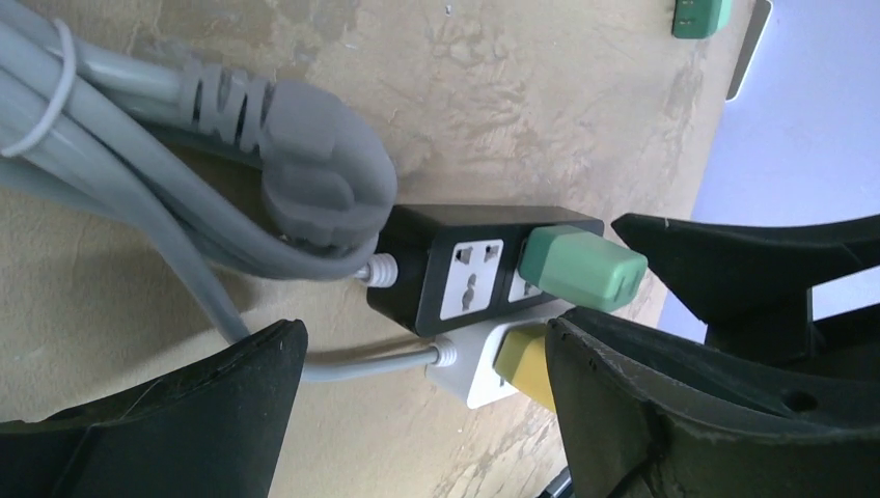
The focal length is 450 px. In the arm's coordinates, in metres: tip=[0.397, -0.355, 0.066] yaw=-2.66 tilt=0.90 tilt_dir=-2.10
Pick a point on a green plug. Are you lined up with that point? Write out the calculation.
Green plug: at (576, 265)
Spot straight below the gripper: (336, 281)
Gap right in the image ≈ 0.079 m
Gap up in the image ≈ 0.002 m
Image right, in the arm's axes = (cos(yaw), sin(yaw)) = (cos(-2.66), sin(-2.66)) = (-0.886, -0.463)
Image up, in the arm's axes = (-sin(yaw), cos(yaw)) = (0.463, -0.886)
Move = gap right × image right + gap up × image up = 0.079 × (-0.886, -0.463) + 0.002 × (0.463, -0.886) = (-0.069, -0.038) m
Target = tip + move = (0.397, -0.355) + (-0.069, -0.038) = (0.328, -0.393) m
Distance to move = √((-0.069)² + (-0.038)²) = 0.079 m
Lined up (within 0.02 m)? 0.079 ≥ 0.02, so no
